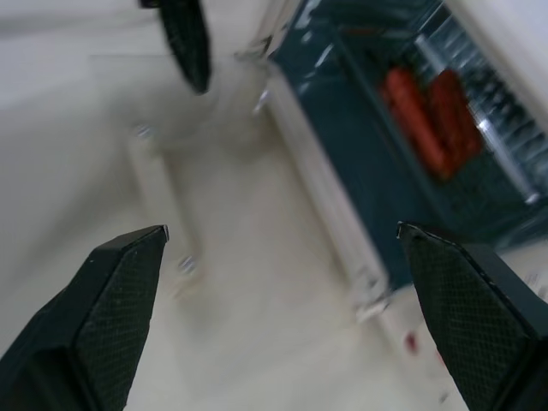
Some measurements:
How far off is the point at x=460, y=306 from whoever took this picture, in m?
0.073 metres.
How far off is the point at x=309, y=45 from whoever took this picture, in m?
0.304 metres.
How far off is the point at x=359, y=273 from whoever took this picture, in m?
0.251 metres.
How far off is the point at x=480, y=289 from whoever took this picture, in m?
0.067 metres.
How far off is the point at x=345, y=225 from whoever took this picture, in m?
0.257 metres.
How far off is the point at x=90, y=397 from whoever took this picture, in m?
0.061 metres.
